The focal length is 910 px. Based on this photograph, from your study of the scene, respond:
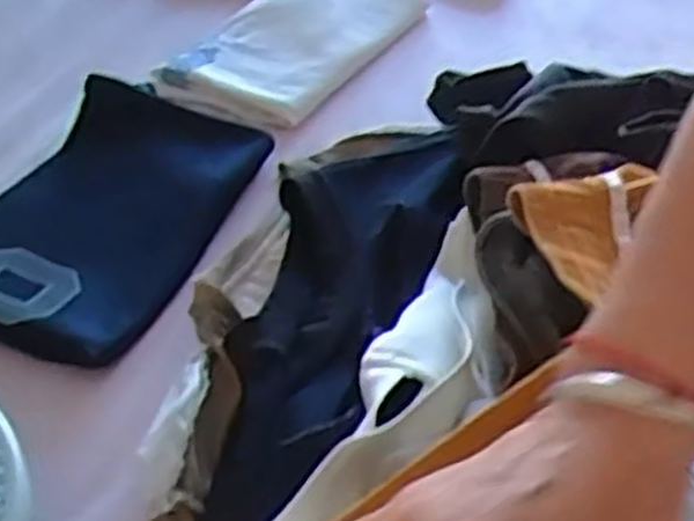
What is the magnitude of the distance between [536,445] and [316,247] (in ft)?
1.005

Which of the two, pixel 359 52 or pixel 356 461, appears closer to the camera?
pixel 356 461

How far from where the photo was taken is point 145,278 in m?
0.548

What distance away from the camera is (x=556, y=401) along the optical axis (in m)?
0.296

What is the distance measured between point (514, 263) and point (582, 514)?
231 mm

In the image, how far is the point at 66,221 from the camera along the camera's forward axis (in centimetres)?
57.7

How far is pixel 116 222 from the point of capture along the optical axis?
586 mm

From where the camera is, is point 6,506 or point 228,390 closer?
point 6,506

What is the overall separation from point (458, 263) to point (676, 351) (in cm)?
24.3

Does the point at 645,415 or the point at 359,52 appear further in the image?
the point at 359,52

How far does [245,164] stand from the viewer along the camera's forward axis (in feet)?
2.065

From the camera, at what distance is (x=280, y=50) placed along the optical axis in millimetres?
753

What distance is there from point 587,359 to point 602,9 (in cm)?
65.8

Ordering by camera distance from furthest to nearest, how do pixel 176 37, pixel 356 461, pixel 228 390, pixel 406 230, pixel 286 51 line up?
pixel 176 37
pixel 286 51
pixel 406 230
pixel 228 390
pixel 356 461

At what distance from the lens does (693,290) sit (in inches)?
11.45

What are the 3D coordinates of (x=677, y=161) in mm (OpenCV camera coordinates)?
(110, -33, 307)

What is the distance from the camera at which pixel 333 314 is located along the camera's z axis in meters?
0.524

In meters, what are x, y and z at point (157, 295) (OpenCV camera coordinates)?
(-0.113, 0.021, 0.539)

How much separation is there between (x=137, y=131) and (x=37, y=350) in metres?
0.204

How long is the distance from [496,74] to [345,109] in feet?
0.420

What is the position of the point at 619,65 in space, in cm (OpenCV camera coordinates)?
(24.5, -17.6, 82.9)

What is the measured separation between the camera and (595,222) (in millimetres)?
428

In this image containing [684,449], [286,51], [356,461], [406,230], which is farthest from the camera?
[286,51]
